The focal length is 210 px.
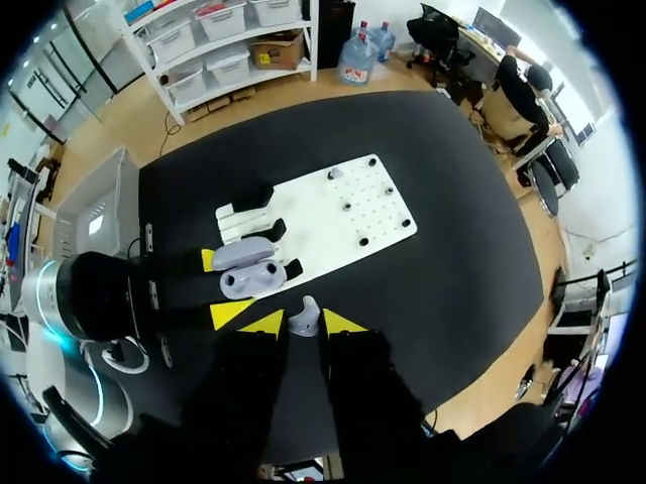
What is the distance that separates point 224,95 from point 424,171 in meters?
1.635

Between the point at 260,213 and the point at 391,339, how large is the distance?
28.2cm

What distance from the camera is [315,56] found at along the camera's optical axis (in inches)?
47.27

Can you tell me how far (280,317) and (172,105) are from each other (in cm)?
173.7

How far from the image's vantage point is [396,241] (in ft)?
1.032

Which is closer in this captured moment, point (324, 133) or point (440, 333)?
point (440, 333)

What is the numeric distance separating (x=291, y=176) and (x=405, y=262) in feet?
0.765

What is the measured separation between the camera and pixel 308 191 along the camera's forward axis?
0.335 metres

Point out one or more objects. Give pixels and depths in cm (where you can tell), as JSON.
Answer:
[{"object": "small white earbud", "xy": [304, 321]}, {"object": "open case", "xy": [249, 273], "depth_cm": 15.0}]

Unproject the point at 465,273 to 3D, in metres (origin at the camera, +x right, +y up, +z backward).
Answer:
(0.279, -0.070, -0.306)

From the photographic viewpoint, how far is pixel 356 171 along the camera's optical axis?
34.6 centimetres

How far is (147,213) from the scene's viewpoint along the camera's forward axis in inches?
13.09

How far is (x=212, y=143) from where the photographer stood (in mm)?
372

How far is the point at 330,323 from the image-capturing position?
9.1 centimetres

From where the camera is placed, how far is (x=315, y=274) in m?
0.302

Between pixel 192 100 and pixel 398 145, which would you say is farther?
pixel 192 100

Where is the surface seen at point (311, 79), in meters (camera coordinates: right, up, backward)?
(0.007, 1.275, -1.407)

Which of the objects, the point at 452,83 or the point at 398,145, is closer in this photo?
the point at 398,145
